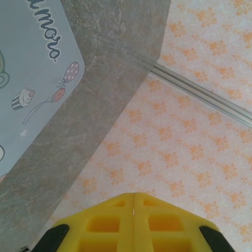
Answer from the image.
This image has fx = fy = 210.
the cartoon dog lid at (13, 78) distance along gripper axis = 4 cm
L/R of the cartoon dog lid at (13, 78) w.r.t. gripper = left
